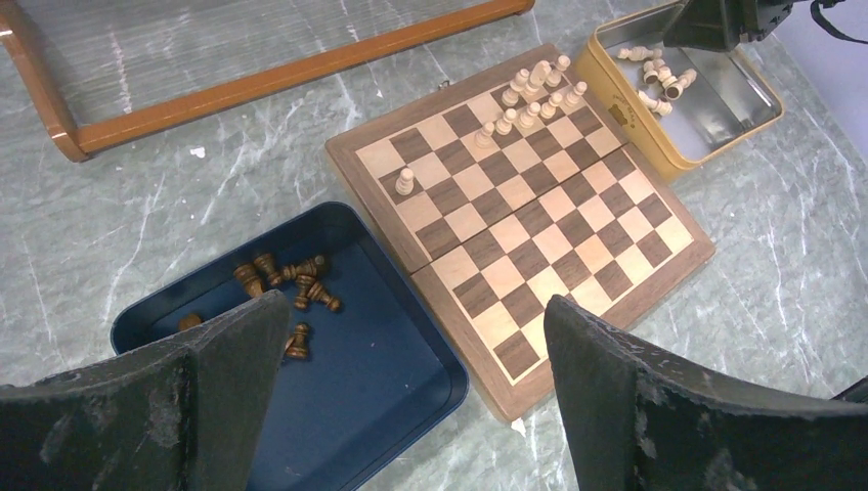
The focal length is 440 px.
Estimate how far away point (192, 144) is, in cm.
39.3
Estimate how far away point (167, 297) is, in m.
0.31
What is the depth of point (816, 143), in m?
0.58
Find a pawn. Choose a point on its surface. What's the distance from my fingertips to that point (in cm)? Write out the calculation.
Where the fingertips would meet: pixel (414, 300), depth ≈ 14.9 cm
Pawn: pixel (317, 294), depth ≈ 36.0 cm
Ahead = object depth − fingertip depth = 36.0 − 14.9 = 21.1 cm
Right of the fingertips ≈ -8.8 cm
Down from the fingertips ≈ 2.0 cm
Total distance = √(ahead² + right² + down²) = √(21.1² + (-8.8)² + 2.0²) = 22.9 cm
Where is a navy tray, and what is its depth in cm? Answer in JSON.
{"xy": [362, 398], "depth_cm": 35.3}
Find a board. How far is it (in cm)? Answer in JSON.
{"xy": [537, 217], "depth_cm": 41.6}
